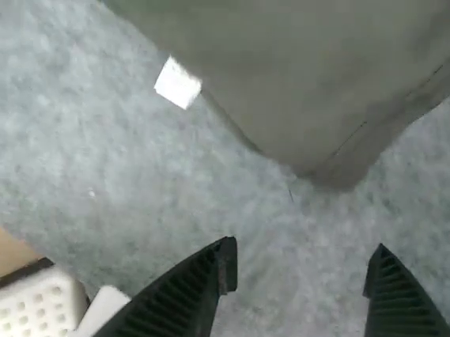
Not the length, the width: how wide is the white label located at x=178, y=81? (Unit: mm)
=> 17 millimetres
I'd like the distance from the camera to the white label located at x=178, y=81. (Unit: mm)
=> 147 millimetres
